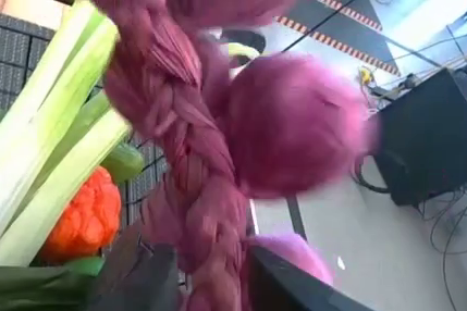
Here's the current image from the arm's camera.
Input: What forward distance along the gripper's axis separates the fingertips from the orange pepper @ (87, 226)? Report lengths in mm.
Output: 119 millimetres.
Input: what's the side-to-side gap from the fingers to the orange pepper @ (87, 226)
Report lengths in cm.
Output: Left 7.4 centimetres.
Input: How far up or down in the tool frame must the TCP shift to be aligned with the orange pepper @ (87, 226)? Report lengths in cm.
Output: Down 4.6 centimetres.
